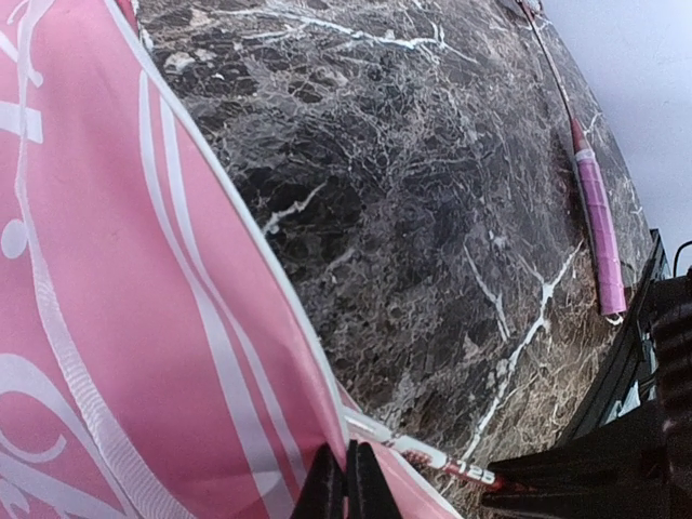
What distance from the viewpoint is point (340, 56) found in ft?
0.674

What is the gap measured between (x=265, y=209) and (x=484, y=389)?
16.4cm

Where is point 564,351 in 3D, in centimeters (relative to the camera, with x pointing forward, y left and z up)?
(25.7, -18.5, -7.4)

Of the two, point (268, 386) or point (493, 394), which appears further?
point (493, 394)

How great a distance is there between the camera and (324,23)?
8.15 inches

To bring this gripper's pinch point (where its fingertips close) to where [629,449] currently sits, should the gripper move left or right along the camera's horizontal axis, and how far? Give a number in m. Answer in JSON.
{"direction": "right", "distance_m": 0.101}

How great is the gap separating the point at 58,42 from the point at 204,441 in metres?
0.186

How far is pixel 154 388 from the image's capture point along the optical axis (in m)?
0.114

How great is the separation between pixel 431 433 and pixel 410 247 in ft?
0.335

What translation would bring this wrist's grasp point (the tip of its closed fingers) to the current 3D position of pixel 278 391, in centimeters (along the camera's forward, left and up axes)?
(3.6, 2.4, 0.6)

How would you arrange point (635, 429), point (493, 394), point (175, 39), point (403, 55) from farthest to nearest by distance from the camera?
point (403, 55) → point (493, 394) → point (175, 39) → point (635, 429)

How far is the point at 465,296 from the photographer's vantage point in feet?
0.691

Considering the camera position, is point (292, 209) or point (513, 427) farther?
point (513, 427)

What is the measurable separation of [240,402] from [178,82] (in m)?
0.146

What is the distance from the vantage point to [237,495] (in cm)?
11.6

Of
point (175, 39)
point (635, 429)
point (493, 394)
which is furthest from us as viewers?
point (493, 394)

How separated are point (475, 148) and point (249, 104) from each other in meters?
0.163

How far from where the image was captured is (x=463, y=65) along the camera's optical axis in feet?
0.888

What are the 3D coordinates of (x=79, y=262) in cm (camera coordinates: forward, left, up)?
(11.1, 9.2, 0.0)

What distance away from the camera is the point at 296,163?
175 mm

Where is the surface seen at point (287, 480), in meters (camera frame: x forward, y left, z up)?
(0.119, 0.018, -0.080)

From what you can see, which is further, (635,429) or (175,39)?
(175,39)

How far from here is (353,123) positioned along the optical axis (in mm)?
197

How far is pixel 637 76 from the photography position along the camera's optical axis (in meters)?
0.429

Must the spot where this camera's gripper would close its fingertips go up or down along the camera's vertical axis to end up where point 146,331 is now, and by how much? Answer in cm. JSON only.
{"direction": "up", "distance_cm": 2.9}

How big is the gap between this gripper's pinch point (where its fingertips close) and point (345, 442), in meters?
0.007

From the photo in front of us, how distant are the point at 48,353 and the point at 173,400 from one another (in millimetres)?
49
